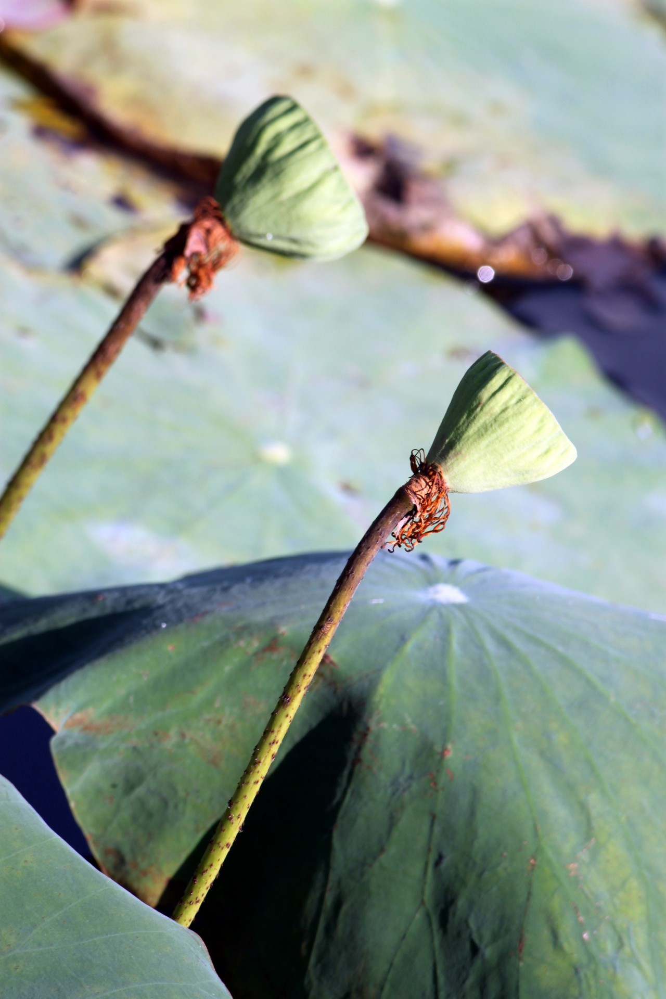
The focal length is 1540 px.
What is the length of the dried brown stamen at pixel x=202, y=248 at its widest or tallest, whichever is longer? -> About 5.1 cm
Does a 5.1 cm opening suffice to grasp the green seed pod at pixel x=289, y=187 across its width? Return a boolean. -> False
From this photo, how wide is the dried brown stamen at pixel x=202, y=248? -> About 3.3 cm
